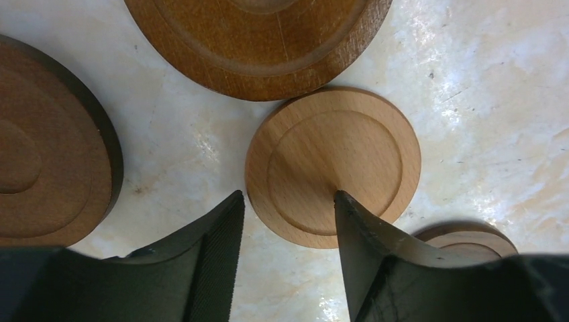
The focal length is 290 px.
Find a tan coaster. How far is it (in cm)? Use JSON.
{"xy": [335, 143], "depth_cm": 14.4}
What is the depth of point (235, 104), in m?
0.138
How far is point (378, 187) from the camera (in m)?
0.155
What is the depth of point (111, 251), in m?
0.166
